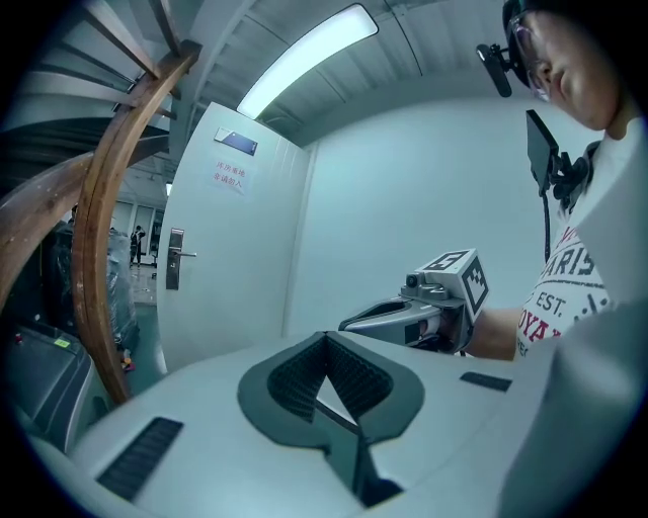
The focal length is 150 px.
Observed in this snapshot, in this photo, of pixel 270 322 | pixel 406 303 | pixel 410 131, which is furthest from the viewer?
pixel 270 322

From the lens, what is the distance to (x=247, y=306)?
39.29 inches

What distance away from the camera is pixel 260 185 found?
983mm

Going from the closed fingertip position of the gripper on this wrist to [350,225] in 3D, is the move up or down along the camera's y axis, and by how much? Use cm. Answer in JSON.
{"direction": "up", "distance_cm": 27.5}

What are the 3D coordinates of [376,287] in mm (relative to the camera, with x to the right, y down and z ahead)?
(295, 163, 843)

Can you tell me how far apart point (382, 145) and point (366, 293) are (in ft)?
3.273

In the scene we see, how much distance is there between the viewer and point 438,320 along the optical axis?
0.442 ft

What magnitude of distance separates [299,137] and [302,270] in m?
1.412

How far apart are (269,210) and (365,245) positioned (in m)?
0.716

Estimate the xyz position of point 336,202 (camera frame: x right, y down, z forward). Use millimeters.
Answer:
(85, -400, 1039)

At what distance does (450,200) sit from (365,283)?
2.168 ft

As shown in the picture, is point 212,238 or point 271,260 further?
point 271,260

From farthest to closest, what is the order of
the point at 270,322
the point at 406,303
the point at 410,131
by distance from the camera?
the point at 270,322, the point at 410,131, the point at 406,303

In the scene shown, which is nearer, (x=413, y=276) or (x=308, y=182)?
(x=413, y=276)

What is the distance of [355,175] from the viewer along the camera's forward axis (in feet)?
3.175

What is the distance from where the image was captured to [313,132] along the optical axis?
125.2 cm

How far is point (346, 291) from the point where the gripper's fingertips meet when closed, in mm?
860

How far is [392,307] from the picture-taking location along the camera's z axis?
18.3cm

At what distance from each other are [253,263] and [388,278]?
87.6cm

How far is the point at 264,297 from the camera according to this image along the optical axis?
3.577 ft

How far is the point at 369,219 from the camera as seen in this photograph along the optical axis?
90.0 centimetres

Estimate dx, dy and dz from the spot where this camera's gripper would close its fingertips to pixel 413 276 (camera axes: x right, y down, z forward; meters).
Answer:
(0.113, -0.030, 0.080)

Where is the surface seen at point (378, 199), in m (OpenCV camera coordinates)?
(0.327, -0.365, 0.871)

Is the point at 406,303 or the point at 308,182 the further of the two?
the point at 308,182

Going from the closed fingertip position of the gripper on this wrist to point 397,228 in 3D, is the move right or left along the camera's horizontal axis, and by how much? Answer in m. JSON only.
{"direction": "right", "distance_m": 0.399}

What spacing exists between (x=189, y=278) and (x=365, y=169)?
4.290ft

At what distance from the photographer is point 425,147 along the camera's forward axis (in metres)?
0.705
